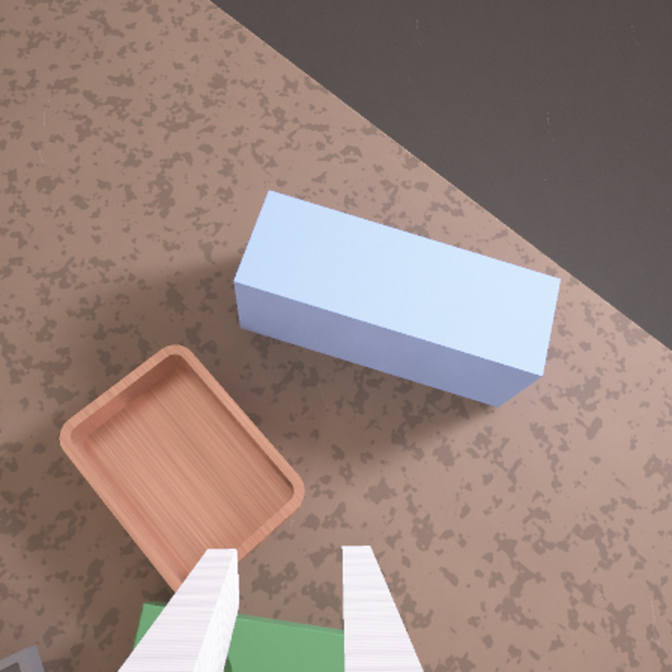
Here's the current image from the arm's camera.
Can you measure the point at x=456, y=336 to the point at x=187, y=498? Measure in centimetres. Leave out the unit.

12

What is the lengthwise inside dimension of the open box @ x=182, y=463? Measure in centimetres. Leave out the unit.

7

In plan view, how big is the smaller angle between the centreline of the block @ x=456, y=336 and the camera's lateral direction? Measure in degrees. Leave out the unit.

16

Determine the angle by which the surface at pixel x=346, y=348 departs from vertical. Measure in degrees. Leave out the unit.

0

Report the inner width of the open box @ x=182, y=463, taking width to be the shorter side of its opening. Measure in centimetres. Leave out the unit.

5

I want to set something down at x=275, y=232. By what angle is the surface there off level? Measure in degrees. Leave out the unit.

0

